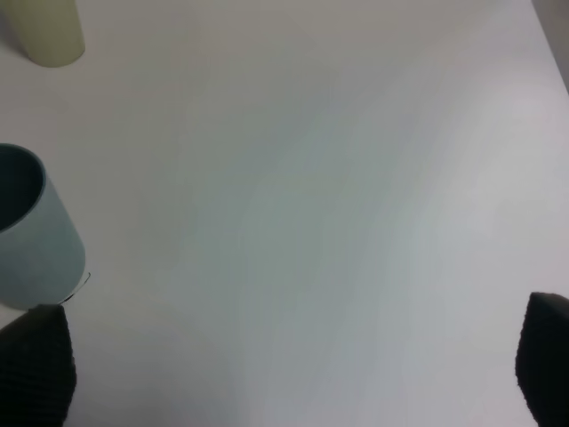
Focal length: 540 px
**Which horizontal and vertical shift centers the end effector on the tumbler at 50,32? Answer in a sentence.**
The sideways and vertical offset from the gripper's axis to the tumbler at 50,32 is 167 millimeters left and 42 millimeters up.

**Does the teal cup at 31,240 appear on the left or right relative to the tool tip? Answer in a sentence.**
To reach the teal cup at 31,240, the hand has to go left.

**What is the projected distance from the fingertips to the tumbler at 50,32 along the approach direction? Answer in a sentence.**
The remaining forward travel before the fingers are even with the tumbler at 50,32 is 331 millimeters.

